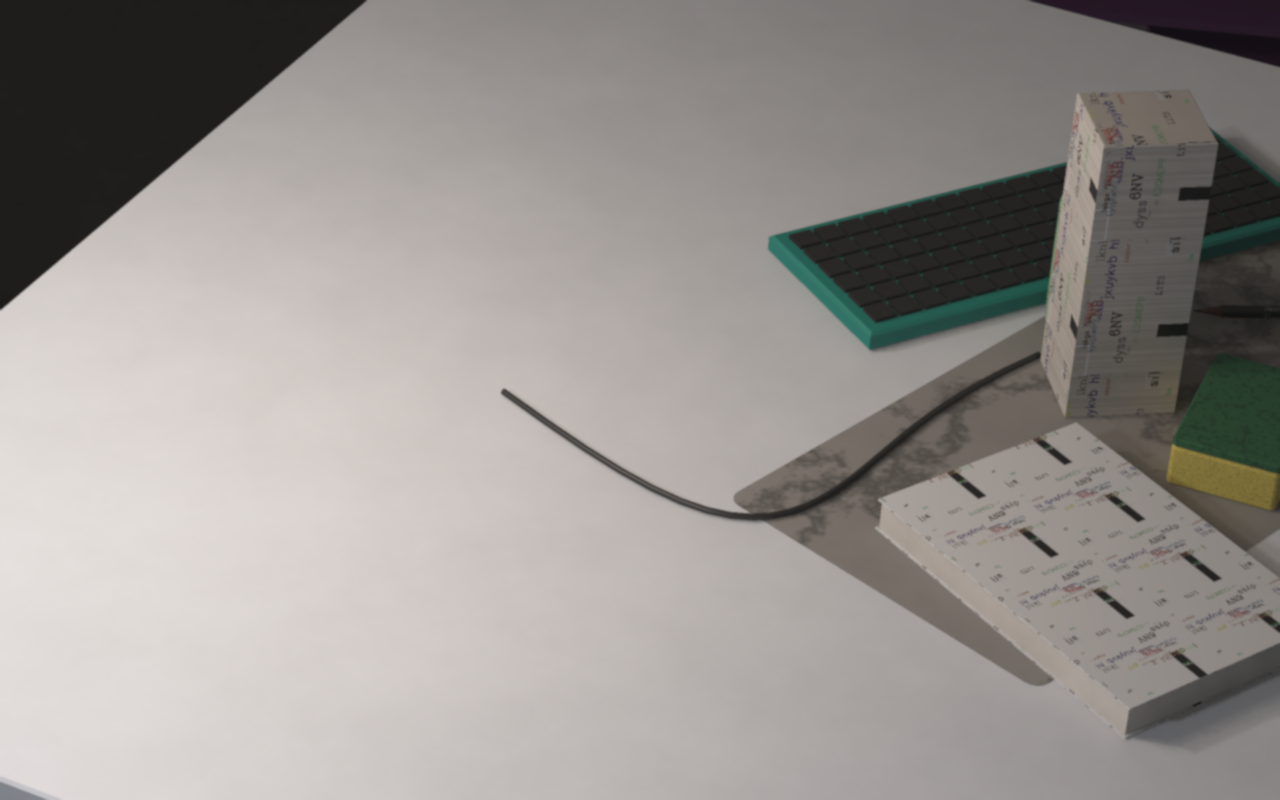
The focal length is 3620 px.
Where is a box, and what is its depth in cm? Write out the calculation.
Pixel: (1127, 252)
Edges: (1106, 415), (1151, 91)
Apparent size = √((1151 - 1106)² + (415 - 91)²) = 327 px
True size ≈ 20.8 cm
Depth = focal length · true size / apparent size = 3620 · 20.8 / 327 = 230.3 cm
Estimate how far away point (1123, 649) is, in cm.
204.1
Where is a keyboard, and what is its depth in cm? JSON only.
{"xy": [983, 249], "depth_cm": 239.0}
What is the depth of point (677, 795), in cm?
195.3
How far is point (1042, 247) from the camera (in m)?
2.396
